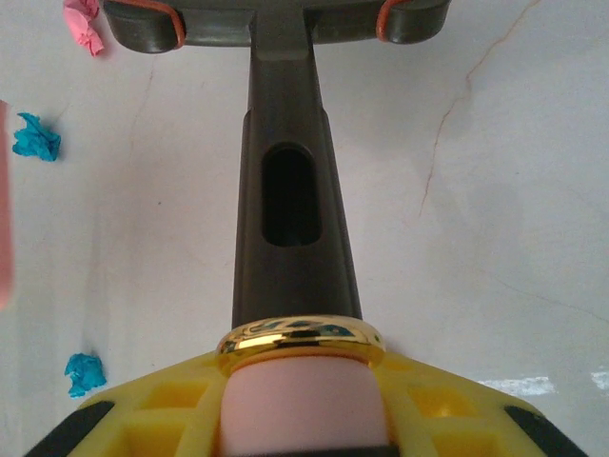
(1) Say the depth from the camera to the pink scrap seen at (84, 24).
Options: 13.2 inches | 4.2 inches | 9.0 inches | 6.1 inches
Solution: 13.2 inches
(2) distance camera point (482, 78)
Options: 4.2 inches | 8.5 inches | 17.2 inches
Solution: 8.5 inches
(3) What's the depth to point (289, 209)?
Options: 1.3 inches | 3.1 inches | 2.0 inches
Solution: 3.1 inches
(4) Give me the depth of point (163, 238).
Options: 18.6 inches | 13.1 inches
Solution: 13.1 inches
